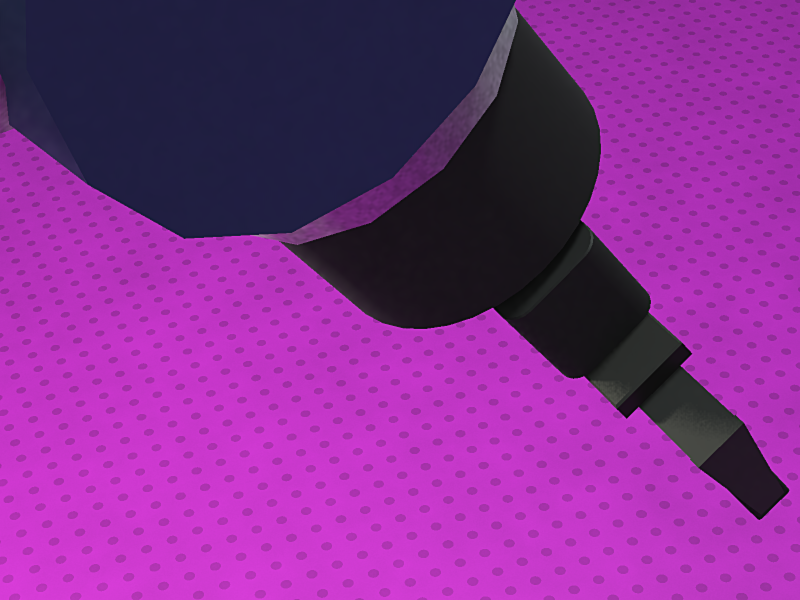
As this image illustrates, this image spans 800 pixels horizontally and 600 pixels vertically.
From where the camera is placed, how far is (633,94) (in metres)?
1.226

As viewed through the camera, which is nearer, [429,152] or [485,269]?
[429,152]

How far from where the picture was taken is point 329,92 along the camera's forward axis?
9.91 inches

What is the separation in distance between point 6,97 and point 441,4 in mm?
73

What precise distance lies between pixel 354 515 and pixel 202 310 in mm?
219

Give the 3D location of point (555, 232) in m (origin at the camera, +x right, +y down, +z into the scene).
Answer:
(0.032, -0.014, 0.319)

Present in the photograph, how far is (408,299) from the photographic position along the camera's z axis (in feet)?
1.055

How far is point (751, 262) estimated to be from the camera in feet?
3.459

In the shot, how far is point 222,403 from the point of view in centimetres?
97.5

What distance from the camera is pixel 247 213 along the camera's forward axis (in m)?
0.252

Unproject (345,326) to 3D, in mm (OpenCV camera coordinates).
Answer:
(-36, 17, 1027)

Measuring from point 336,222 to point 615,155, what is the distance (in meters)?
0.890

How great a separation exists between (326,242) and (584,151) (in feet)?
0.189

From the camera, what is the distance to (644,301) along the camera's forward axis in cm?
33.9

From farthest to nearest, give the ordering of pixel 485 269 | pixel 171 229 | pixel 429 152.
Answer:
pixel 485 269
pixel 429 152
pixel 171 229

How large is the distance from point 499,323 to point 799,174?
27.0 centimetres

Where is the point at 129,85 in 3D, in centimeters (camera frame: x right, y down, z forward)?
(-3.9, -3.1, 22.5)

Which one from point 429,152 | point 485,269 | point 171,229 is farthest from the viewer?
point 485,269

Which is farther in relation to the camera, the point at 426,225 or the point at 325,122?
the point at 426,225

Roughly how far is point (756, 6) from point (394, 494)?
2.060 feet

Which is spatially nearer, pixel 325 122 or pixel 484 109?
pixel 325 122

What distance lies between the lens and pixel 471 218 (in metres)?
0.305

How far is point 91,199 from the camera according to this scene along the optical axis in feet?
3.795
